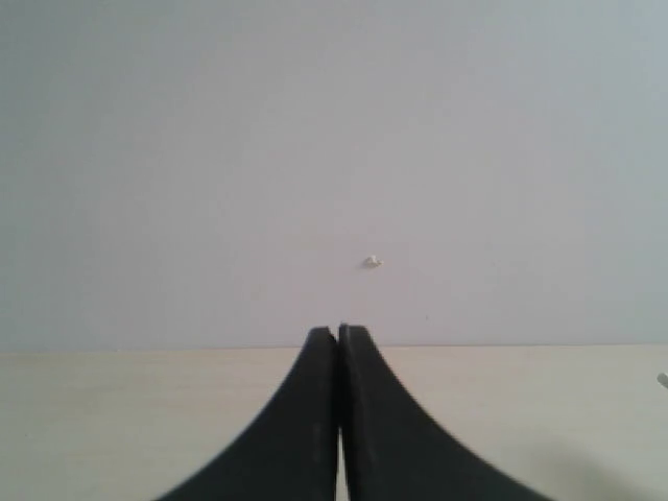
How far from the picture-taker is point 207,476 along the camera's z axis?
0.210 ft

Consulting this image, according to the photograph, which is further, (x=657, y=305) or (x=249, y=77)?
(x=657, y=305)

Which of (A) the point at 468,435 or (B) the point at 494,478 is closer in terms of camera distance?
(B) the point at 494,478

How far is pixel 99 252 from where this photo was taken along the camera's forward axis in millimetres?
680

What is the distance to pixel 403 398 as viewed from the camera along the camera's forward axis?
0.277ft

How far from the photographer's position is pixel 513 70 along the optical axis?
0.666 m

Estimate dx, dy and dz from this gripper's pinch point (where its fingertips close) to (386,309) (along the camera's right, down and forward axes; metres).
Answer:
(0.077, 0.086, 0.619)

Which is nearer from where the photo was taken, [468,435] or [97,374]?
[468,435]

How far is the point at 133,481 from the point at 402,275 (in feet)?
1.360

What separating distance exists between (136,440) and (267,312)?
0.247m

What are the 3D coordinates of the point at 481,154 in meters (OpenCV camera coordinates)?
(0.201, -0.097, 0.691)

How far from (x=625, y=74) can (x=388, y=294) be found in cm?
42.8

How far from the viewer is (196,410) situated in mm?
575

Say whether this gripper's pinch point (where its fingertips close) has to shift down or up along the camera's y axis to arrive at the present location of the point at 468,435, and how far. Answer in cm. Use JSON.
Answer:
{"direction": "down", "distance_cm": 18.7}

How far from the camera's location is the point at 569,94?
0.681 meters

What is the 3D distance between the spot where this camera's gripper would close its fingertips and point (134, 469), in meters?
0.447

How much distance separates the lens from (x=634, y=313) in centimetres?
77.5

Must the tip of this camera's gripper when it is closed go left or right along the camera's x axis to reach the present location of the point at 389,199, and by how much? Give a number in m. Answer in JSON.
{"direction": "right", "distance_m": 0.077}

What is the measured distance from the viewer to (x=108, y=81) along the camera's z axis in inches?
24.67

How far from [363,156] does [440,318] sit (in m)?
0.266

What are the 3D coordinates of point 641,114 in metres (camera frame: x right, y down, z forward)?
(0.415, -0.152, 0.696)

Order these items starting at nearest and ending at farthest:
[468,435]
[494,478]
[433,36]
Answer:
[494,478] < [468,435] < [433,36]

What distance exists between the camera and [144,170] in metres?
0.658

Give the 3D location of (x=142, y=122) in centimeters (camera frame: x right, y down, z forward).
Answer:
(-23.6, -13.0, 64.2)

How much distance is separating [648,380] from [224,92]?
66.4 centimetres

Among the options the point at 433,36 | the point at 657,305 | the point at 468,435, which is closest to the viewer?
the point at 468,435

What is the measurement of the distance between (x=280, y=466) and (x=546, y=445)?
55.7 centimetres
